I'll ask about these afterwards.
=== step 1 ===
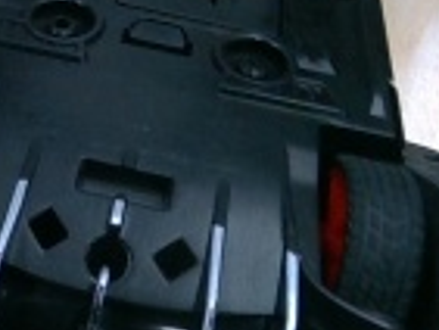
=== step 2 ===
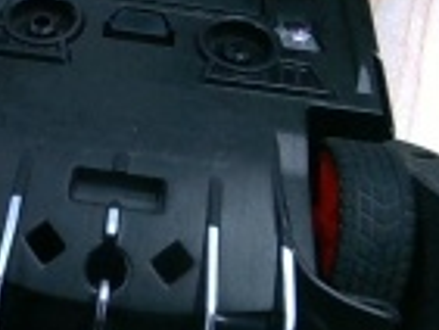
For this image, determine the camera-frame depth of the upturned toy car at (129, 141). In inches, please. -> About 3.0 inches
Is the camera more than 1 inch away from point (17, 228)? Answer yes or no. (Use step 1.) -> Yes
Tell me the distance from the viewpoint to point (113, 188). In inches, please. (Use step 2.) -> About 2.9 inches
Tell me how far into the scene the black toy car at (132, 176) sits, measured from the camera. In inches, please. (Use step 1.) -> About 3.0 inches
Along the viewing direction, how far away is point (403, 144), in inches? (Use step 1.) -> About 3.5 inches
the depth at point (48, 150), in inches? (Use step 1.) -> About 2.9 inches
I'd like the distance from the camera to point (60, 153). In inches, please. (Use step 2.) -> About 2.9 inches
